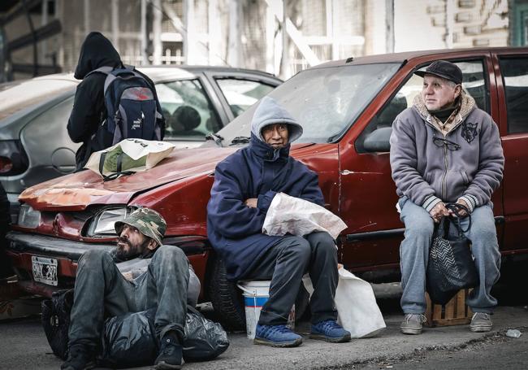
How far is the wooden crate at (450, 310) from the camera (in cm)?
1231.4
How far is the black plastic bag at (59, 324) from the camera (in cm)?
1038.9
